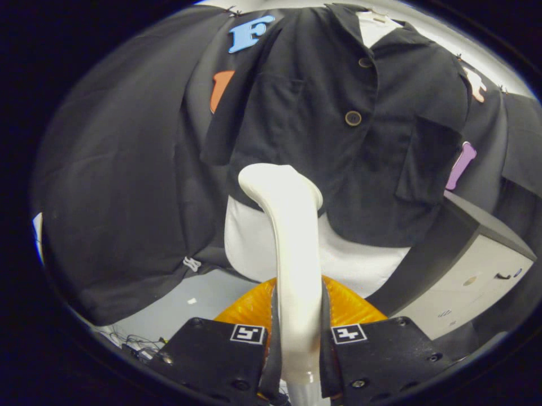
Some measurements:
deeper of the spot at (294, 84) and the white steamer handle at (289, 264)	spot at (294, 84)
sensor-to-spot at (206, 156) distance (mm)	306
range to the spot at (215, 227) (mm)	1247
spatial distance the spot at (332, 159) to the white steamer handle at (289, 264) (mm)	173
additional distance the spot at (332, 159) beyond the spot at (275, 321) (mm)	148
